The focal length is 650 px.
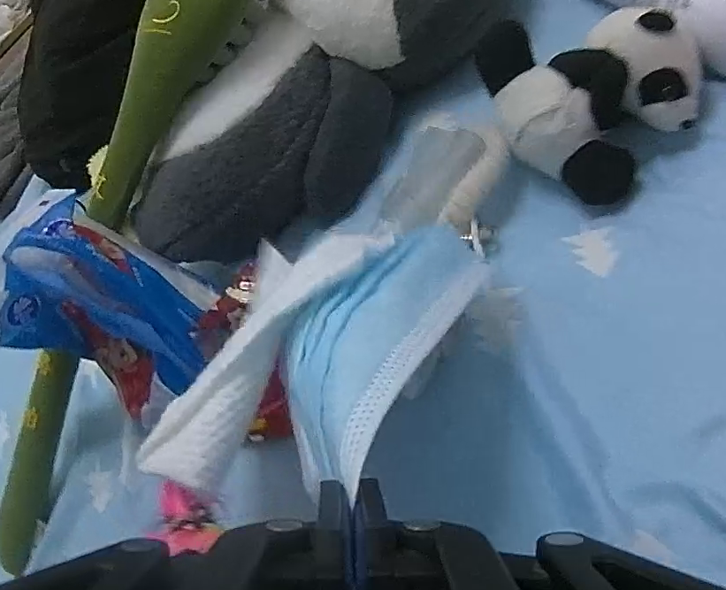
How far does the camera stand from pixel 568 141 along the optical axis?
0.287m

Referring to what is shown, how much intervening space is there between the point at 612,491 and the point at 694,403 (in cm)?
4.4

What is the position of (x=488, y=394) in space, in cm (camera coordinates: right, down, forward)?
(5.2, 4.1, 26.6)

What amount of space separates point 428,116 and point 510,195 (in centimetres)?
8.9

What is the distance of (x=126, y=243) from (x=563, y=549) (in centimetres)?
31.5

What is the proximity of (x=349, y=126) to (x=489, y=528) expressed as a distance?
23.1 cm

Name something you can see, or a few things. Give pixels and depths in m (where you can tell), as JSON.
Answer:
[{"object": "grey penguin plush", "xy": [322, 57], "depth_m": 0.362}, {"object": "blue face mask", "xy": [375, 331]}, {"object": "small panda plush", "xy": [607, 93], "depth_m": 0.274}]

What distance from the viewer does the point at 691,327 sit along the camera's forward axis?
0.232 metres

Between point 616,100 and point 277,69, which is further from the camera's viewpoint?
point 277,69

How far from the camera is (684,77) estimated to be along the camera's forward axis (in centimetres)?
25.9

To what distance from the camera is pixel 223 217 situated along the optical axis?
1.179 ft

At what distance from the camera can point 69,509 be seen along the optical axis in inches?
14.52

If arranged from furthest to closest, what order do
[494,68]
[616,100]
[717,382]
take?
1. [494,68]
2. [616,100]
3. [717,382]

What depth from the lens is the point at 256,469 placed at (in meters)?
0.311

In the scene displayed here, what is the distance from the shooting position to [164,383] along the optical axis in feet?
1.070

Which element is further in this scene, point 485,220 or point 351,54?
point 351,54

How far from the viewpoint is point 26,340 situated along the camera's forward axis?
0.335 meters

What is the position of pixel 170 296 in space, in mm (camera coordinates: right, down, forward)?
(-101, 0, 335)
